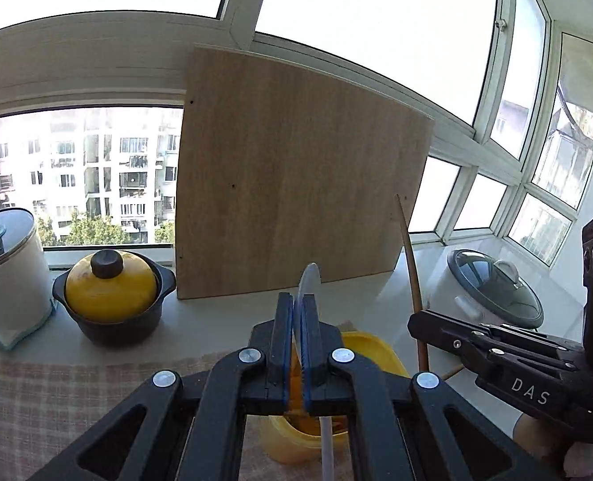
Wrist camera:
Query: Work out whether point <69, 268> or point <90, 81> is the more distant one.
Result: point <69, 268>
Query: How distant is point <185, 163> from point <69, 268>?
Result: approx. 33.6 centimetres
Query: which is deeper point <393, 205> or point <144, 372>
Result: point <393, 205>
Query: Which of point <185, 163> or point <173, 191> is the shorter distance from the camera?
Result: point <185, 163>
